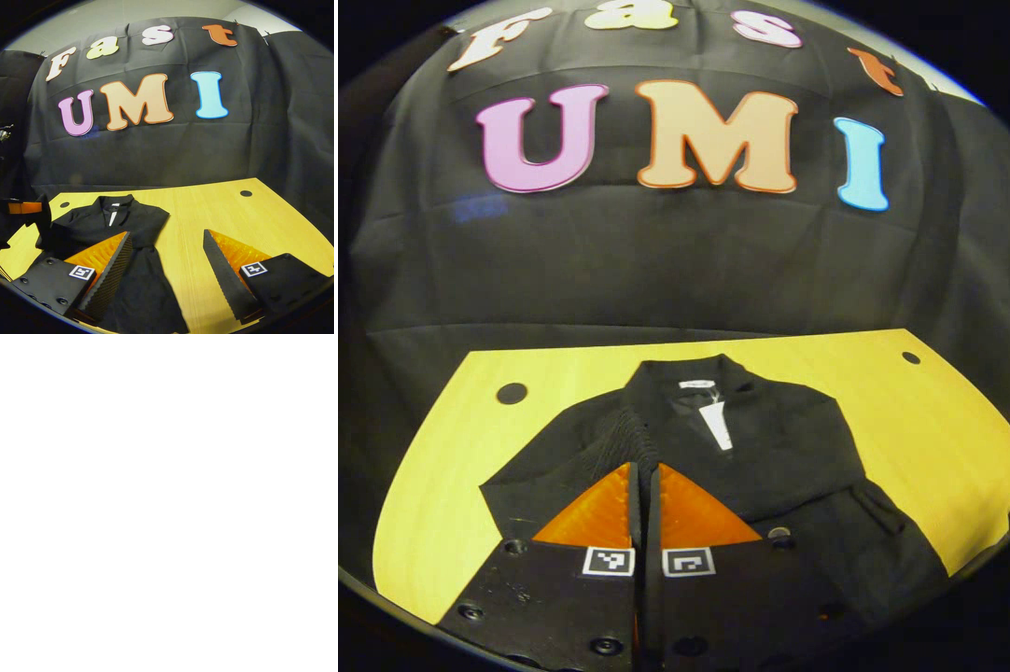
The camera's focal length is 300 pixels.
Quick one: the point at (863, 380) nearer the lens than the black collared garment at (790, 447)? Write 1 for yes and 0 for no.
0
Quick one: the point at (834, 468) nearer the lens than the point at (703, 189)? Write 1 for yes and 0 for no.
1
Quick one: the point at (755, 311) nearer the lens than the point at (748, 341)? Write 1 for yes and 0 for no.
0
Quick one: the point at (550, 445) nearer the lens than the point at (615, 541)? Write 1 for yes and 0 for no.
0
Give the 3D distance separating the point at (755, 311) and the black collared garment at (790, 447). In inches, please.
Approximately 17.6 inches.
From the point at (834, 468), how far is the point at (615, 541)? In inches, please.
Around 11.6 inches, point to point.
